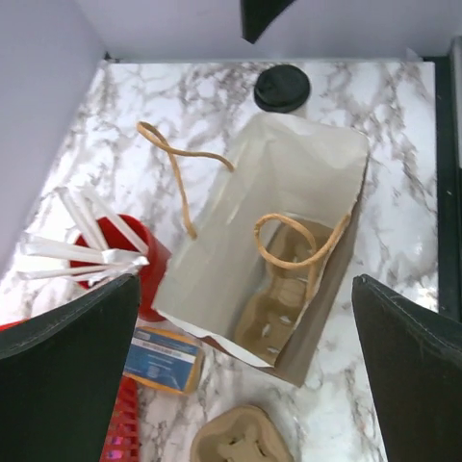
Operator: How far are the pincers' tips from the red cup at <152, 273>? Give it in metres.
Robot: 0.342
